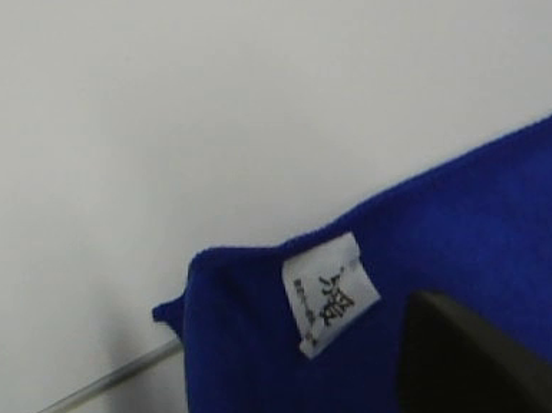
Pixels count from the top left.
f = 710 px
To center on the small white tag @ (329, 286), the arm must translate right.
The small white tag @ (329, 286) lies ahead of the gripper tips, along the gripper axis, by 8.0 cm.
